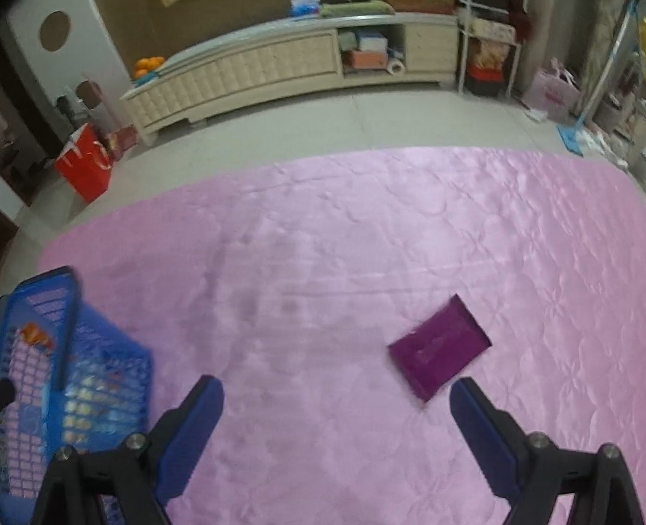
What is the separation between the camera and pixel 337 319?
0.794 feet

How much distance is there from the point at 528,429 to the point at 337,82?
4.973ft

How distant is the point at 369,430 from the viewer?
0.190 meters

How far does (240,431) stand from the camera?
7.97 inches

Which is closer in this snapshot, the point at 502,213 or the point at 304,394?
the point at 304,394

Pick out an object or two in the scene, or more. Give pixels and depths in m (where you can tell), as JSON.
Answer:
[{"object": "basket", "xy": [71, 354]}, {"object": "purple packet", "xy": [441, 347], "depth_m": 0.208}]

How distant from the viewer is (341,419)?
19.8 centimetres

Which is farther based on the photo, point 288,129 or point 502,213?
point 288,129

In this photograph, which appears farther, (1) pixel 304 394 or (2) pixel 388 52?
(2) pixel 388 52

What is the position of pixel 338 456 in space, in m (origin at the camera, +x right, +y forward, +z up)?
(0.010, 0.183, -0.142)

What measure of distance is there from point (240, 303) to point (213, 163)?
108.6 cm

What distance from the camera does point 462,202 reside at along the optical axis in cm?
28.9

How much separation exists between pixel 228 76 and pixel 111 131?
3.460 feet

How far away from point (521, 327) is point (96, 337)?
351mm

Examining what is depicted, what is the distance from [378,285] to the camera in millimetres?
253

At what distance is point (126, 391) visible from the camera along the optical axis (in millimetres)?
196

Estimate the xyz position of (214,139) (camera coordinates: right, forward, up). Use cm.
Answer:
(-51.9, 127.0, 60.0)

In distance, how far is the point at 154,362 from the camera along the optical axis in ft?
0.806
